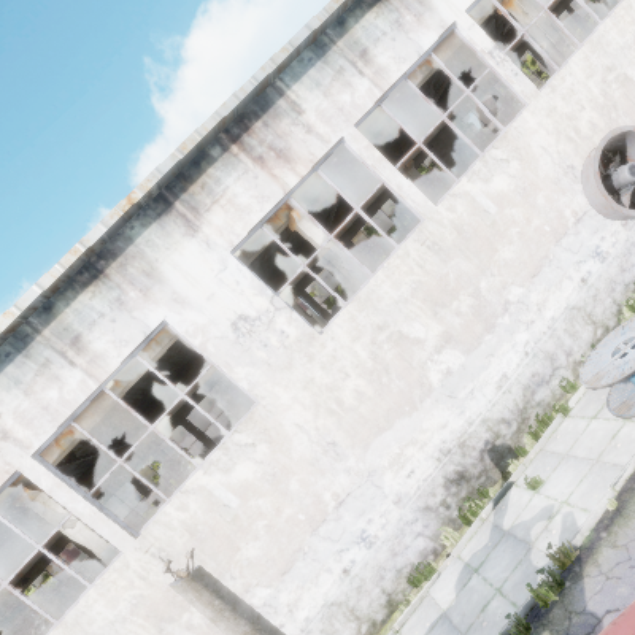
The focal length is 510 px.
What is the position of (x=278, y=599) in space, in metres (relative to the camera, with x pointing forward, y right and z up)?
(10.42, -0.83, -6.09)

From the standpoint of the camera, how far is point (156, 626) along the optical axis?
1016 cm

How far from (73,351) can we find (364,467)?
6.50 meters

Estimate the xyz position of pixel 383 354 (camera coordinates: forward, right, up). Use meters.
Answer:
(11.44, 1.53, -0.89)

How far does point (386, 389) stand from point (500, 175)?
19.4 ft

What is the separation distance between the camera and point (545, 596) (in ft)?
23.0

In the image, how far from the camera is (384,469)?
11.0 metres

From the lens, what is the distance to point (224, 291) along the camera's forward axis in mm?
11366

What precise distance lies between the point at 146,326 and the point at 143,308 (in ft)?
1.22

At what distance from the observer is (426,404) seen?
11354 mm

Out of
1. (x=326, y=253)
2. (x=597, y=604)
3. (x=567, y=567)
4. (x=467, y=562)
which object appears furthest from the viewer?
(x=326, y=253)

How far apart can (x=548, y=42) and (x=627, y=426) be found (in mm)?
13309

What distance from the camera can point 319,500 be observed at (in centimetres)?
1081

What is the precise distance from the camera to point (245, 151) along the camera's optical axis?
11.9 metres

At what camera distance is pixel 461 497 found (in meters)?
11.1

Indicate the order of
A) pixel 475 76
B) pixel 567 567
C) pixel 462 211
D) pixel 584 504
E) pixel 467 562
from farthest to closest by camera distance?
pixel 475 76 > pixel 462 211 > pixel 467 562 > pixel 584 504 > pixel 567 567

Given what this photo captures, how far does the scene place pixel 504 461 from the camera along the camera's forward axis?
11.3 m

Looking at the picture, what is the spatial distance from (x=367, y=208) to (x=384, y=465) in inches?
777

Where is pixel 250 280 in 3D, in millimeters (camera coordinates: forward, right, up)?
(11450, -1404, 741)

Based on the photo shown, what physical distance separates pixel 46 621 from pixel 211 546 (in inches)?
756

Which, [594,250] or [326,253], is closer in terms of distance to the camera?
[594,250]

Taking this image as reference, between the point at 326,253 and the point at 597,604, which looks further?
the point at 326,253
